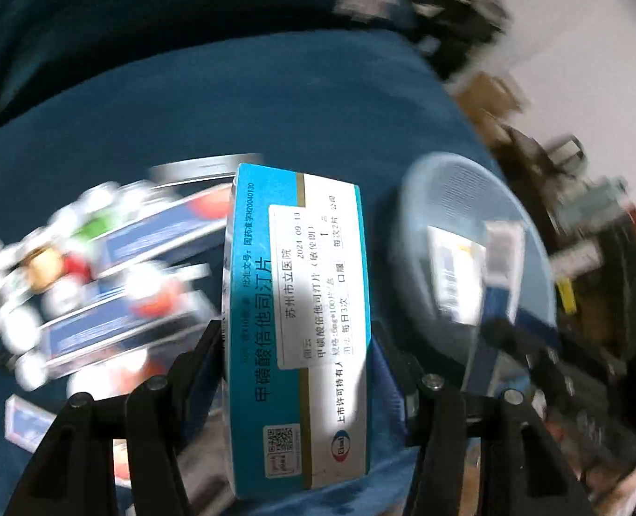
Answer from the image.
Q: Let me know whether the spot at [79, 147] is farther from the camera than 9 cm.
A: Yep.
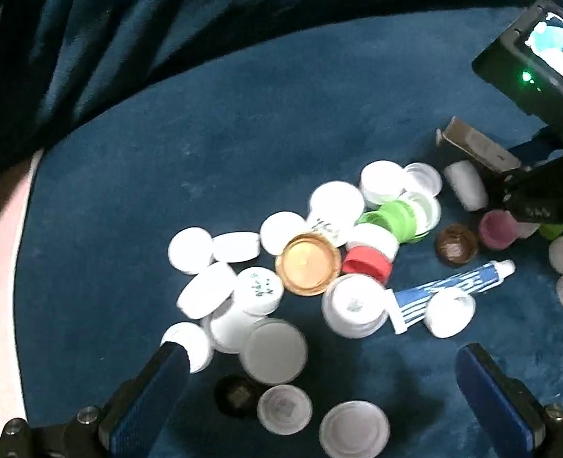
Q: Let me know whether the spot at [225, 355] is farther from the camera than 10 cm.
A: Yep.
